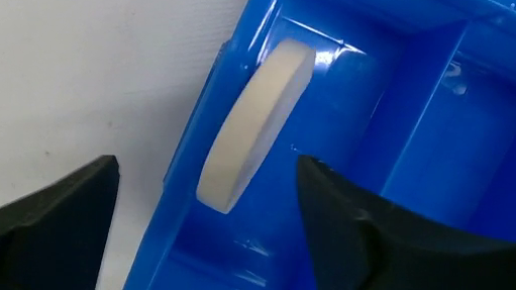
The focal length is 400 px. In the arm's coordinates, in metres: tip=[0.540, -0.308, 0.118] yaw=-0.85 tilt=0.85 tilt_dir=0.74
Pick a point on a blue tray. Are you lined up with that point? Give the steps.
Blue tray: at (420, 103)
Spot straight below the gripper: (206, 159)
Gap right in the picture ≈ 0.098 m
Gap up in the picture ≈ 0.022 m
Picture right, in the arm's axes = (cos(yaw), sin(yaw)) = (cos(-0.85), sin(-0.85)) = (0.660, -0.751)
Picture up, in the arm's axes = (-sin(yaw), cos(yaw)) = (0.751, 0.660)
Move = gap right × picture right + gap up × picture up = 0.098 × (0.660, -0.751) + 0.022 × (0.751, 0.660) = (0.081, -0.059) m
New position = tip + move = (0.540, -0.308) + (0.081, -0.059) = (0.621, -0.367) m
Distance to move = √(0.081² + (-0.059)²) = 0.100 m
Lined up (within 0.02 m)? 0.100 ≥ 0.02, so no
